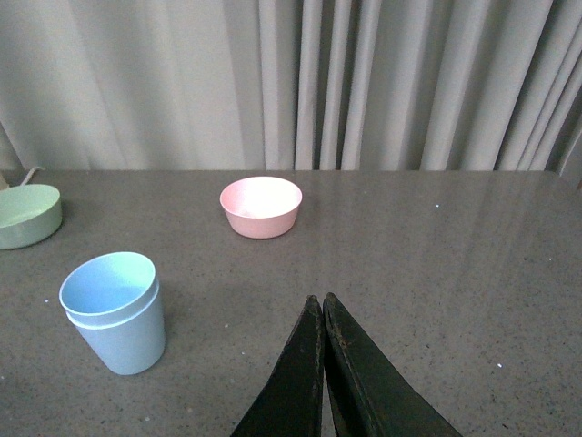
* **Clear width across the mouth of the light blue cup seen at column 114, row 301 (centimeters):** 7.2
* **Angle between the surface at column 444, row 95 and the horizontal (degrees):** 87
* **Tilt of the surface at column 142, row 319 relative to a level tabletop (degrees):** 85
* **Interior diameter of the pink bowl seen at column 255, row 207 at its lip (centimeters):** 11.9
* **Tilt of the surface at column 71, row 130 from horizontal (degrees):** 87
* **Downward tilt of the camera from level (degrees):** 33
